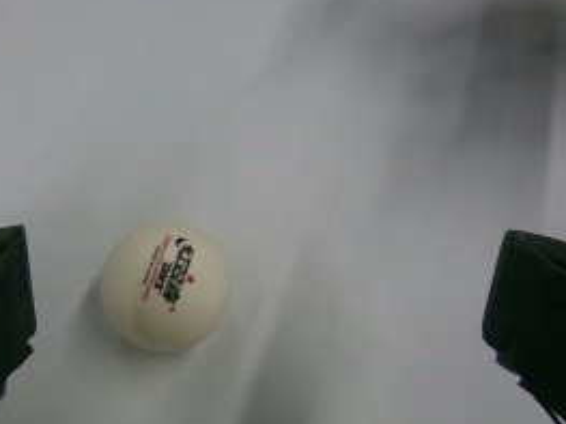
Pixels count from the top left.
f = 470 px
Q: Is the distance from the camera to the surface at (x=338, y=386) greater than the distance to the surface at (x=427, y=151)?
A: No.
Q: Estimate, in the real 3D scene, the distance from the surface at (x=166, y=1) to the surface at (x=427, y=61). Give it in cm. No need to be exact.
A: ~13 cm.
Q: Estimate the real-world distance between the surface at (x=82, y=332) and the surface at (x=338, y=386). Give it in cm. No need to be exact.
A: ~9 cm.
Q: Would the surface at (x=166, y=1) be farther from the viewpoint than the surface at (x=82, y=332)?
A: Yes.
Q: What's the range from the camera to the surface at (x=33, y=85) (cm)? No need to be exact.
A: ~19 cm.
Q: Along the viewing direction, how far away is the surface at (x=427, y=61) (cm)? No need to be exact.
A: ~24 cm.
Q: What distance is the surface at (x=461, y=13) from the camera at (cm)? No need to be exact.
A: ~27 cm.
